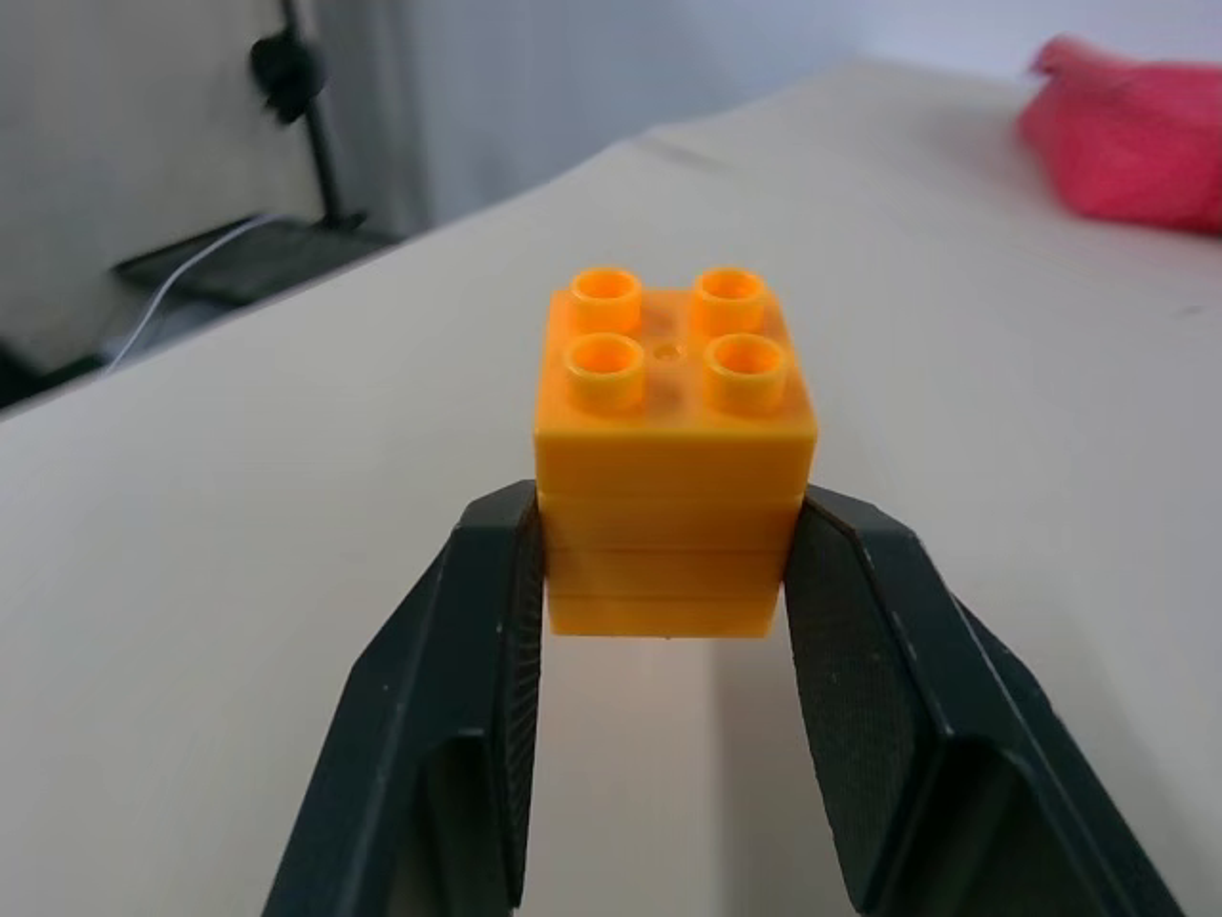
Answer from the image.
Determine whether the yellow cube located at (667, 447) is wider than 0.7 inches. Answer yes or no. Answer: yes
Let me know the length of the yellow cube located at (667, 447). Spell it out. Answer: two inches
what is distance of the yellow cube located at (667, 447) to the camera
Spell it out. Answer: three inches
